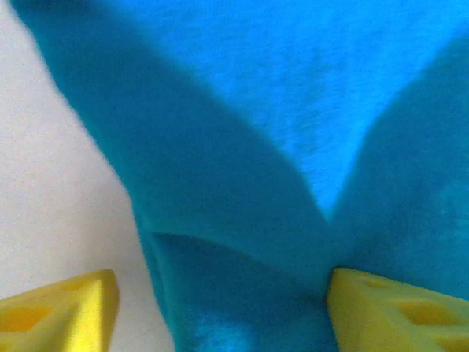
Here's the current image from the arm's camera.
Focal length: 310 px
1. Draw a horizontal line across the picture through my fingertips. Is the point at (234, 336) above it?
No.
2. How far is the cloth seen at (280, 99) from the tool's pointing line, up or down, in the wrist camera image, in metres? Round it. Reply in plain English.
Relative to where the jaws point in the wrist view, the cloth seen at (280, 99) is 0.05 metres up.
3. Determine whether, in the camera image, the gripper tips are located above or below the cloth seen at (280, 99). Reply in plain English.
In the camera image, the gripper tips are below the cloth seen at (280, 99).
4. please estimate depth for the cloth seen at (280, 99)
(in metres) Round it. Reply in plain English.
The distance between the lens and the cloth seen at (280, 99) is 0.08 metres.
